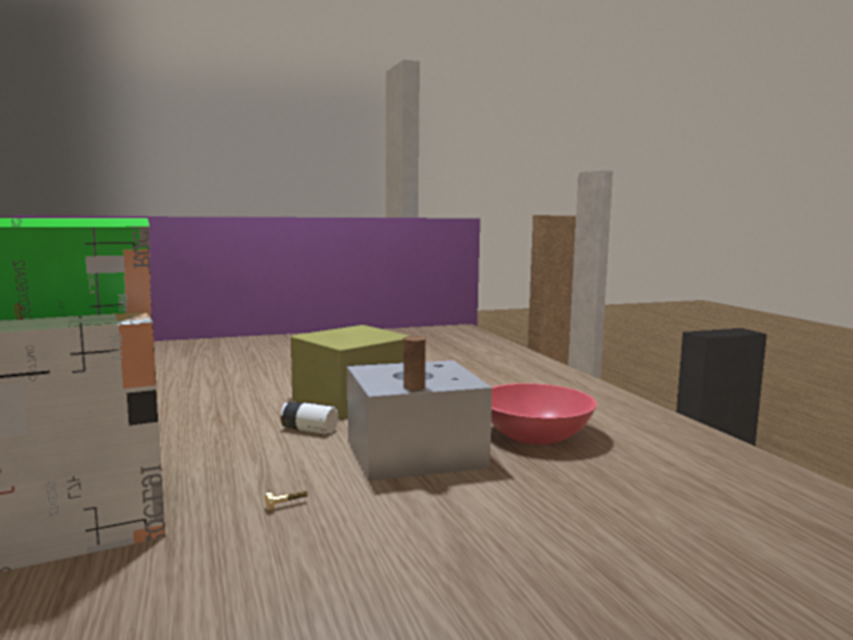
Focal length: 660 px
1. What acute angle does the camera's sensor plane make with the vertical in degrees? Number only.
10
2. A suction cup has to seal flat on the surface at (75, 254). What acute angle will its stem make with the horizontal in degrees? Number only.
20
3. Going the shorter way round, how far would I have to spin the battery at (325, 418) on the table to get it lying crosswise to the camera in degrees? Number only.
21
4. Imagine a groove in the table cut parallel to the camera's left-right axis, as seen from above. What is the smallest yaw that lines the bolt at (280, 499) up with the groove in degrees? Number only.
30
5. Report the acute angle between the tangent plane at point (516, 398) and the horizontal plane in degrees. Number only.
60
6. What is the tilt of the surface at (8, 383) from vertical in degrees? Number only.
0
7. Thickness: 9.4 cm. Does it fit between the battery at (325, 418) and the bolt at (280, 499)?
Yes.
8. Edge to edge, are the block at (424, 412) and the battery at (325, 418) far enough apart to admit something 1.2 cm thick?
Yes.
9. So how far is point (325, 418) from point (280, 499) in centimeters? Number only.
14.8
